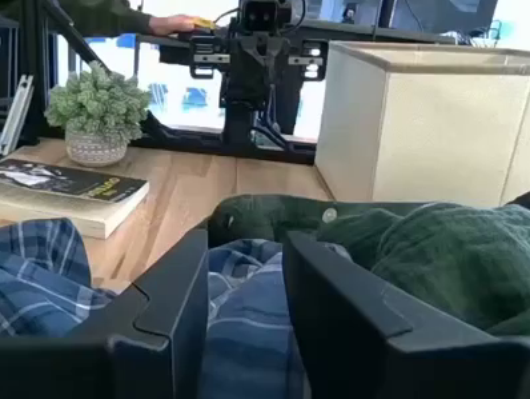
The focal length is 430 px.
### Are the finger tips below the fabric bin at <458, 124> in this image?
yes

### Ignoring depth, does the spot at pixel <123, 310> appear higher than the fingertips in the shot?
no

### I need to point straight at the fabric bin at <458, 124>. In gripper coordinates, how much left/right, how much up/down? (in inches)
right 8.6 inches, down 1.5 inches

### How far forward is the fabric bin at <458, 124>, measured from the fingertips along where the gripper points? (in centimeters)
28.5 centimeters

